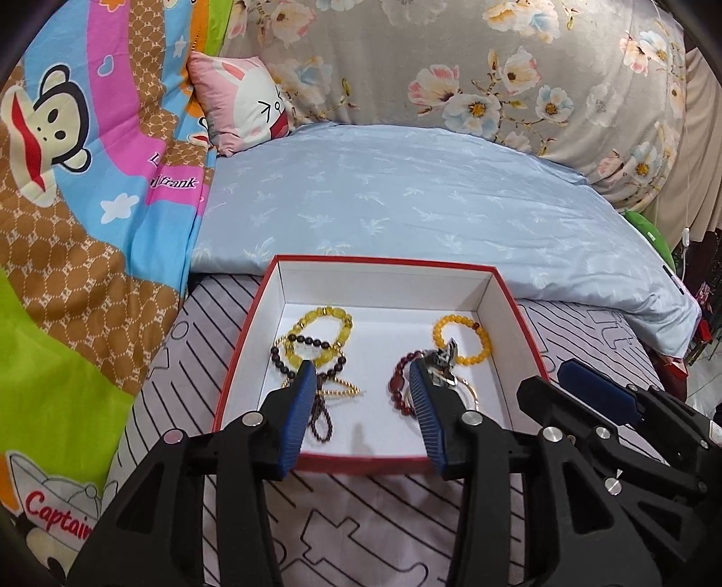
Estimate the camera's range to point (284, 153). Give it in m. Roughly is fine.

0.63

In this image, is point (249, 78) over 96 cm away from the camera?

no

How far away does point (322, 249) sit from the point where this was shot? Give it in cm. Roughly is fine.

32

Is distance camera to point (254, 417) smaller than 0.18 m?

yes

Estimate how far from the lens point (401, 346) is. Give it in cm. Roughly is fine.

27

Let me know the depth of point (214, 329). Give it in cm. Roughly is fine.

26

